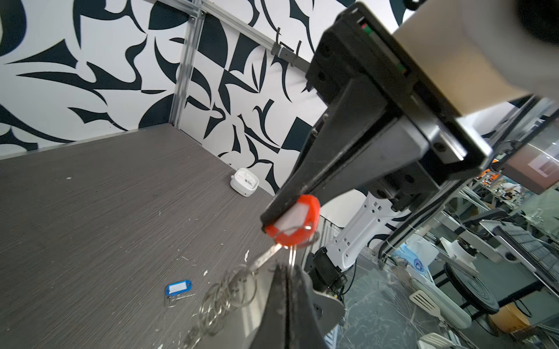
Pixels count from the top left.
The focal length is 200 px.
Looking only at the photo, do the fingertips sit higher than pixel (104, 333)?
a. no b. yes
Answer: b
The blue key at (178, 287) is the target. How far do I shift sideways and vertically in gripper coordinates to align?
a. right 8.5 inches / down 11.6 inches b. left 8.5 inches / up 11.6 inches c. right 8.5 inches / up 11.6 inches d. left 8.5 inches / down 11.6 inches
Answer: d
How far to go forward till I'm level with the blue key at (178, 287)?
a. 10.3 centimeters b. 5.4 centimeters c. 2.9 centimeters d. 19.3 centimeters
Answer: d
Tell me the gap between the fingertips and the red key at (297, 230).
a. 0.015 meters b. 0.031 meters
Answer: b
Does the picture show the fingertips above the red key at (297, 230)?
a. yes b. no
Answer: b
